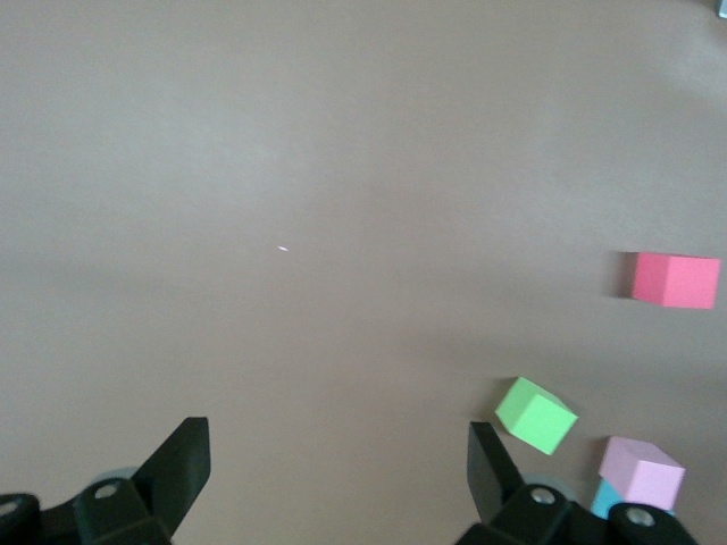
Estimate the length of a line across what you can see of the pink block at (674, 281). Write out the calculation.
Physical size ≈ 5.9 cm
Edge pixels: (673, 305), (677, 255)
Apparent size = √((677 − 673)² + (305 − 255)²) = 50 px
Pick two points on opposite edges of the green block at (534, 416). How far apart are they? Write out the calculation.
Physical size ≈ 6.8 cm
Edge pixels: (520, 438), (550, 393)
Apparent size = √((550 − 520)² + (438 − 393)²) = 54 px
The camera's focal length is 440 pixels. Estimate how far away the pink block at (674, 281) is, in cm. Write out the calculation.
Depth = focal length × physical size ÷ apparent size = 440 × 5.9 ÷ 50 = 51.9 cm
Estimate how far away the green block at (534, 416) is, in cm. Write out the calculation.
Depth = focal length × physical size ÷ apparent size = 440 × 6.8 ÷ 54 = 55.4 cm
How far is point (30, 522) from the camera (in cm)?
9.7
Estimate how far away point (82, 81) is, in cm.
53.5
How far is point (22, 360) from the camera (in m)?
0.582
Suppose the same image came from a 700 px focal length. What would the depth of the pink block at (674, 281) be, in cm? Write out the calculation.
Depth = focal length × physical size ÷ apparent size = 700 × 5.9 ÷ 50 = 82.6 cm
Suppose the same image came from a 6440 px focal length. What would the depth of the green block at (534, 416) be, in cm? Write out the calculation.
Depth = focal length × physical size ÷ apparent size = 6440 × 6.8 ÷ 54 = 811.0 cm
